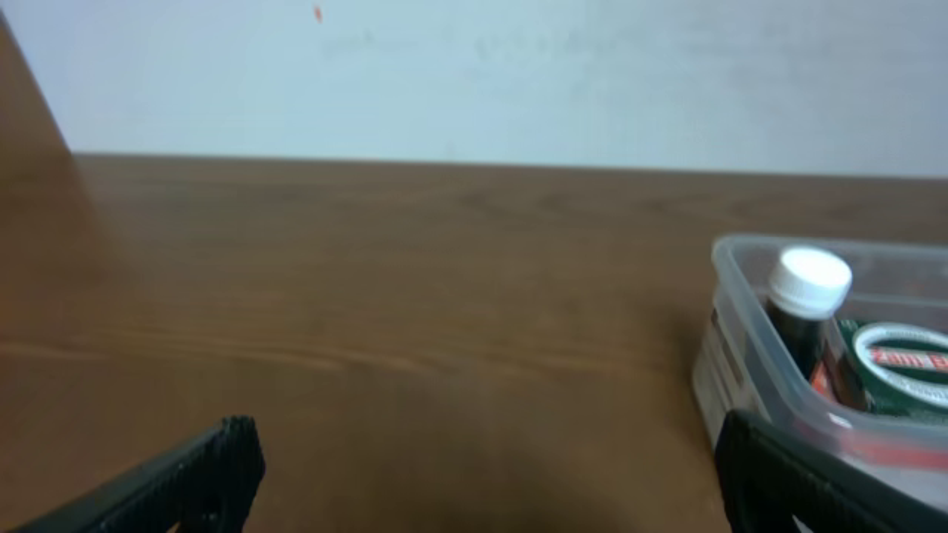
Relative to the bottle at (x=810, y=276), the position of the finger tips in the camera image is lower.
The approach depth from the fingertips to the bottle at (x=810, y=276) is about 0.12 meters.
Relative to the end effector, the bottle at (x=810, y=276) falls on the right.
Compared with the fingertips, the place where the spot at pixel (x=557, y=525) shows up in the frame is lower.
